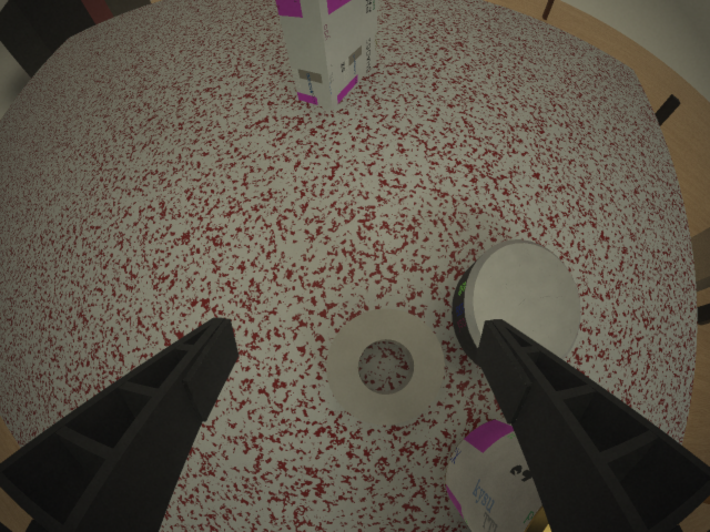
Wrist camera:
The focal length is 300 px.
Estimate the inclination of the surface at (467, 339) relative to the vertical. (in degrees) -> 1 degree.
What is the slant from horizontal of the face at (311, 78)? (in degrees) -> 90 degrees.
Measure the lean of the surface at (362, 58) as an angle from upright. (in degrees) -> 0 degrees.
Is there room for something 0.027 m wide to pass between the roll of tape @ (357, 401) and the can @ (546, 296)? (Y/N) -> N.
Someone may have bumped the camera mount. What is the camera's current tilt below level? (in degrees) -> 72 degrees.
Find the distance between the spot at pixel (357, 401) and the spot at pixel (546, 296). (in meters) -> 0.128 m.
